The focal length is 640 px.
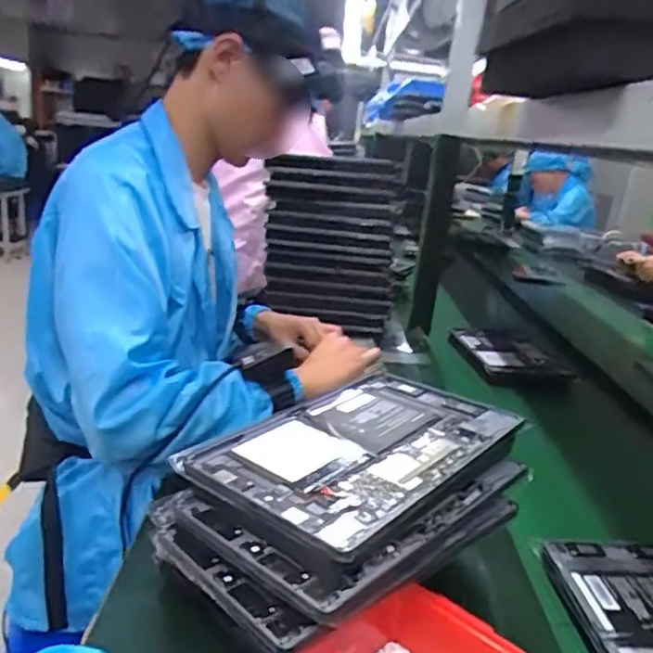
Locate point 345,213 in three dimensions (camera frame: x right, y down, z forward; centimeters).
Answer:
(3.9, -23.2, 132.0)

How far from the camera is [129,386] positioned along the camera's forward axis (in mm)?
686

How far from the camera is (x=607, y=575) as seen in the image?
0.611m

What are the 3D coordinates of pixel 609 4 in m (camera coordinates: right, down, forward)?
(0.244, -0.278, 0.552)

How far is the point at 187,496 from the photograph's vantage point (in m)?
0.503

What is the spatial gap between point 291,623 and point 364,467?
127mm

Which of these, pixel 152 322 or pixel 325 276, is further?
pixel 325 276

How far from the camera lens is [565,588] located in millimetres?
598

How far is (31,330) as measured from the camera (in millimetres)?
848

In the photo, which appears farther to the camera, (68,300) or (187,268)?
(187,268)

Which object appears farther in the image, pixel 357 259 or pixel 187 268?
pixel 357 259

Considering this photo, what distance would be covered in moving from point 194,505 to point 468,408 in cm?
26.5

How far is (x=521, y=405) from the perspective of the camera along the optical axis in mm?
1115

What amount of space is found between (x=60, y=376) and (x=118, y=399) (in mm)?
148

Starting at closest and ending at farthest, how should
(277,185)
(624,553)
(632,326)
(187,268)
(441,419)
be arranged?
(441,419) < (624,553) < (187,268) < (277,185) < (632,326)

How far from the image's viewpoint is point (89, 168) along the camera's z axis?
2.438 feet

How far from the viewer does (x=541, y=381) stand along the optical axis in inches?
43.74

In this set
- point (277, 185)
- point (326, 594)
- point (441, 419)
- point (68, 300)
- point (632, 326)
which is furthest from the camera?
point (632, 326)

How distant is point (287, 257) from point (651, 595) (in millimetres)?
870

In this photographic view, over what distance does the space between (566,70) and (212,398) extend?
517 millimetres

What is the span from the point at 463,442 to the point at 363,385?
135 millimetres

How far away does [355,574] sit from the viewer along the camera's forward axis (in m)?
0.415

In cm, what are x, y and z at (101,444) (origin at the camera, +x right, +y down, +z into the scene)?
(-24.3, 12.8, 69.1)
